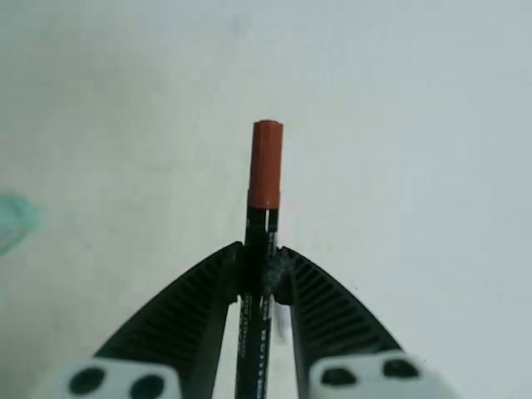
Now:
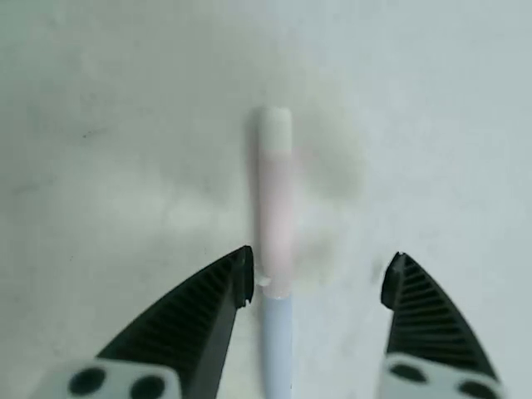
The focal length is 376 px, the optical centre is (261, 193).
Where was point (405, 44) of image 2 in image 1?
[321, 98]
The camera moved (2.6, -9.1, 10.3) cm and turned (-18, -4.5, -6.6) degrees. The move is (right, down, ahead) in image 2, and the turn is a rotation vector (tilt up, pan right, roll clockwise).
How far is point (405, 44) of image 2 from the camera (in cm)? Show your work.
Match in image 1: (321, 98)
Lens distortion: small
With the camera's turn undone = (321, 98) rotated by (18, 4.5, 6.6) degrees = (383, -35)
Disparity in y = -35 - 44 = -79 px
Pixels from centre = -35 - 193 = -228 px
Depth = (focal length × move down - pixels from centre × move ahead) / disparity = (376 × (-9.1) - (-228) × 10.3) / (-79) = (-3421.6 - (-2348.4)) / (-79) = -1073.2 / (-79) = 13.6 cm
